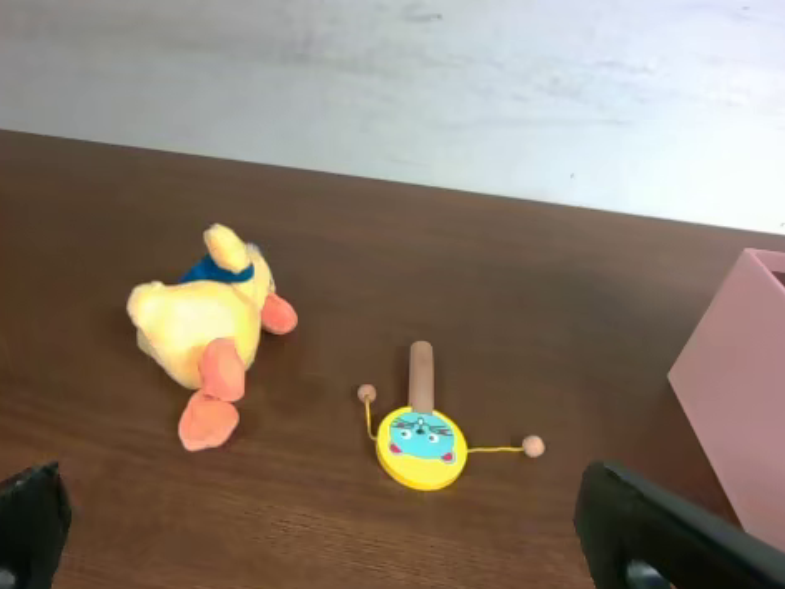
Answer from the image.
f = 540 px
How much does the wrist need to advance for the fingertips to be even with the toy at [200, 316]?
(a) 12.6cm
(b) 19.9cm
(b)

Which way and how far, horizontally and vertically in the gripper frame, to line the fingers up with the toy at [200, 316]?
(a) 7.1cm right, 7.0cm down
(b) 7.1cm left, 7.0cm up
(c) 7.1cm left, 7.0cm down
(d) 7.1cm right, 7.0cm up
(c)

